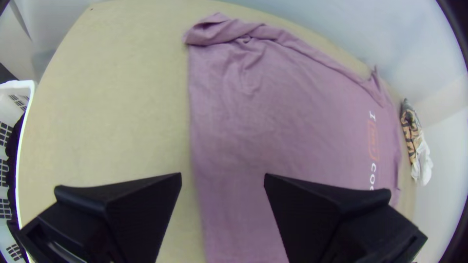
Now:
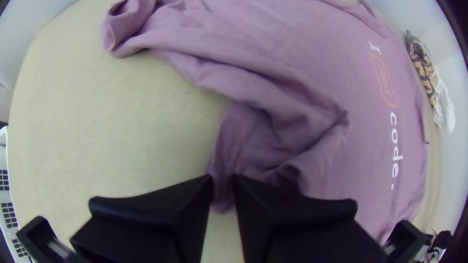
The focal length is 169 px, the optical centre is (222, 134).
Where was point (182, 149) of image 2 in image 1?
[257, 161]
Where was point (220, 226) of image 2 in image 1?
[269, 214]
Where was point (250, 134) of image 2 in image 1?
[296, 160]
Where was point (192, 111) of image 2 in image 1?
[267, 139]
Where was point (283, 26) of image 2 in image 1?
[320, 94]
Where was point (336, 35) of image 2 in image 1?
[348, 105]
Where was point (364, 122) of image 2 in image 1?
[353, 165]
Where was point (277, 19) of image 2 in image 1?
[317, 88]
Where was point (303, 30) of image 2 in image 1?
[330, 99]
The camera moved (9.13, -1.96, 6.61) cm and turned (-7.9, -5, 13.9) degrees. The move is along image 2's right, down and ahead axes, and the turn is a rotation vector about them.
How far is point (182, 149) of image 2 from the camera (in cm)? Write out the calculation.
Match in image 1: (257, 161)
Lens distortion: small
With the camera's turn undone = (257, 161) rotated by (7.9, 5, -13.9) degrees = (275, 127)
Disparity in x = 275 − 182 = 93 px
Pixels from centre = 275 − 222 = 53 px
Depth = (focal length × move right − pixels from centre × move ahead) / disparity = (169 × 9.13 − 53 × 6.61) / 93 = (1542.97 − 350.33) / 93 = 1192.64 / 93 = 12.8 cm
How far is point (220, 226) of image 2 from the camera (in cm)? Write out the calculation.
Match in image 1: (269, 214)
Lens distortion: too large to triangulate
Depth by eye ≈ 11.7 cm
